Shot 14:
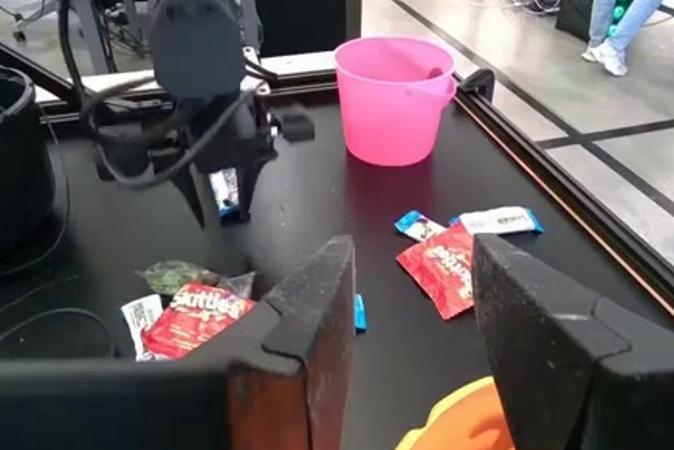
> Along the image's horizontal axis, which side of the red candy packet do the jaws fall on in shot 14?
right
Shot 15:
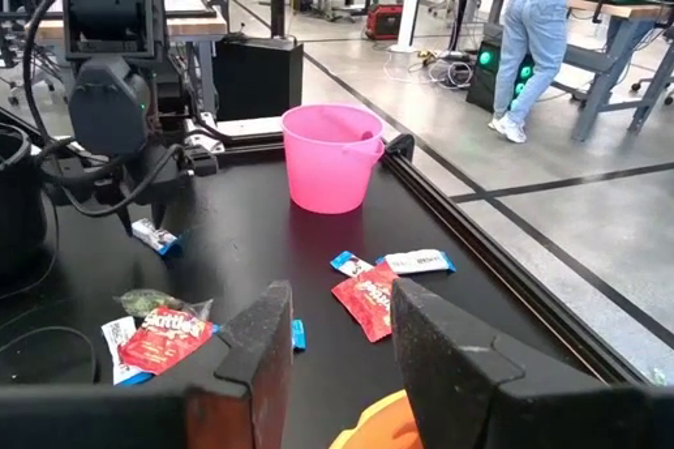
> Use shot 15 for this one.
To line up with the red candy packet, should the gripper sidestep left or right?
left
